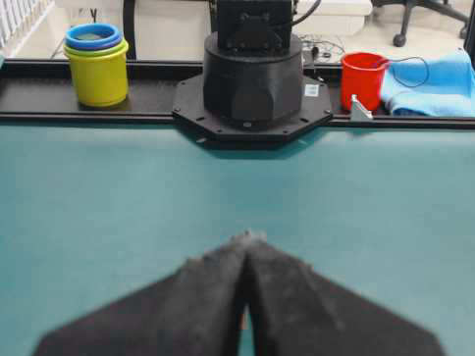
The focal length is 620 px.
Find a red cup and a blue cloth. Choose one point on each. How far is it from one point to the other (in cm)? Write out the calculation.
Red cup: at (362, 77), depth ~ 88.7 cm
Blue cloth: at (438, 83), depth ~ 95.9 cm
Difference across the image ~ 13.1 cm
Depth difference = 95.9 - 88.7 = 7.2 cm
Straight-line distance = sqrt(difference across the image**2 + depth difference**2) = sqrt(13.1**2 + 7.2**2) = 14.9 cm
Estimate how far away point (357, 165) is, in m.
0.789
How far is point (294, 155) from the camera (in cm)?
80.7
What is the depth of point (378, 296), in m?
0.558
